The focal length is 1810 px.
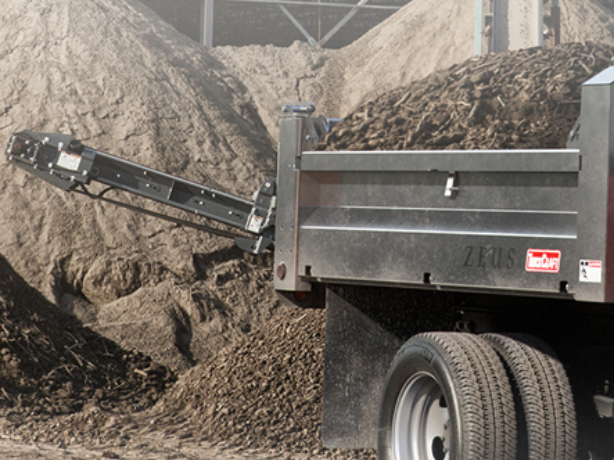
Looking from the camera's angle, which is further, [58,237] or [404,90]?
[58,237]

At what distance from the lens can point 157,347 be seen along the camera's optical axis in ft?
55.6

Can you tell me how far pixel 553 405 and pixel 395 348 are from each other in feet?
4.37

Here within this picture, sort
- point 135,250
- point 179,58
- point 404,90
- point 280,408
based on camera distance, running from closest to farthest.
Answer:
point 280,408
point 404,90
point 135,250
point 179,58

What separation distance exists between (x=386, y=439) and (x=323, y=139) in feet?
5.39

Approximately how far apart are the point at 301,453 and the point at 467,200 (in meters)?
4.55

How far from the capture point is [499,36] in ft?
82.5

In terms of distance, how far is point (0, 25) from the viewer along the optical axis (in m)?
23.7

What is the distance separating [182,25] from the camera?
32.2m

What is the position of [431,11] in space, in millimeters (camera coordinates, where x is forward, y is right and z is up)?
(27592, 1883, 3315)

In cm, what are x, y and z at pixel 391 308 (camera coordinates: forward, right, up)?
(783, 36, -34)

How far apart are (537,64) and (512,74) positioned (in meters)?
0.26

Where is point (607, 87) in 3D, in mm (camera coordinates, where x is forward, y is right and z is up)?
(6061, 996, 472)

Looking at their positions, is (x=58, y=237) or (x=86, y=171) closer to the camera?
(x=86, y=171)

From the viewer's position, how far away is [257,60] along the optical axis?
27212 millimetres

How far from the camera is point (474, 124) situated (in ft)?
45.4

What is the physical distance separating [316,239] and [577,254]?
1.90 meters

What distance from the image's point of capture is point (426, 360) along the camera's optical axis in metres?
7.17

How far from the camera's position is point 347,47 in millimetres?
29251

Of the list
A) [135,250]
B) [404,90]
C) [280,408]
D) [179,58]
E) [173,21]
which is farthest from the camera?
[173,21]

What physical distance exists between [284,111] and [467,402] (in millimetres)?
2267

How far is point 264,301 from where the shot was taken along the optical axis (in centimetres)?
1814

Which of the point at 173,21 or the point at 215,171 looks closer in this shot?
the point at 215,171
